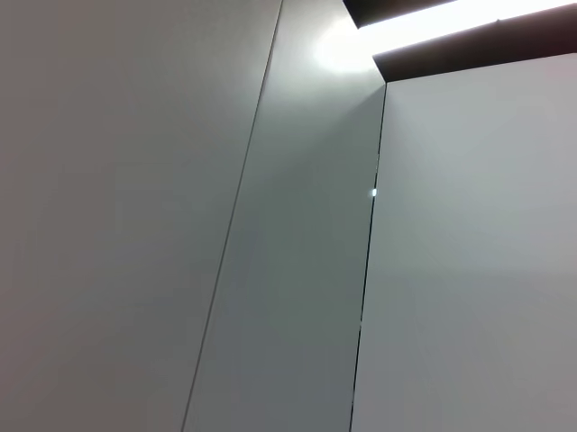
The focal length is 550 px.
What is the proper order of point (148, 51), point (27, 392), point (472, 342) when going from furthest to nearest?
point (472, 342) → point (148, 51) → point (27, 392)

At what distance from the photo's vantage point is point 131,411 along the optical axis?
482 millimetres

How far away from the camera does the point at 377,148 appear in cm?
105.4

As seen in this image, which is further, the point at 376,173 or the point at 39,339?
the point at 376,173

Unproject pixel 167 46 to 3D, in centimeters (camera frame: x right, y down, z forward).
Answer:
(-11.3, -16.9, 54.2)

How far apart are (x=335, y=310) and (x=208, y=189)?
0.357m

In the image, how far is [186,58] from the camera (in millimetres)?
566

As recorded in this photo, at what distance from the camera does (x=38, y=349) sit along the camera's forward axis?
410 mm

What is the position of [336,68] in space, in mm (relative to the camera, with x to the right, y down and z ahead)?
(88, -244, 896)

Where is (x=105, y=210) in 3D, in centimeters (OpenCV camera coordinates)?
(-15.0, -0.7, 46.9)

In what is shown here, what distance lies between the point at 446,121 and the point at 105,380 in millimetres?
791

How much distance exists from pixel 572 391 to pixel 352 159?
47.4 cm

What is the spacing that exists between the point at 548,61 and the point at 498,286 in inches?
16.61

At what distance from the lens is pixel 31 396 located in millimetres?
403

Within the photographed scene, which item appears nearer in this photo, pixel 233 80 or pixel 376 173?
pixel 233 80

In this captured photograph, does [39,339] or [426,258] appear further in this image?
[426,258]

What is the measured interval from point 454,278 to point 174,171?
1.787 ft

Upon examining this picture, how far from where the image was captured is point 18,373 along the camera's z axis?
1.300 ft

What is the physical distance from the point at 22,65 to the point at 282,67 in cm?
39.5

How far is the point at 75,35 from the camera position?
0.450 meters

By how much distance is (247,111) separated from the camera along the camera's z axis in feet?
2.176

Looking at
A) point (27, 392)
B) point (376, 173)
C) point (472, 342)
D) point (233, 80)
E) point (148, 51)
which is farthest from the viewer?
point (376, 173)

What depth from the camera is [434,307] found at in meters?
0.896
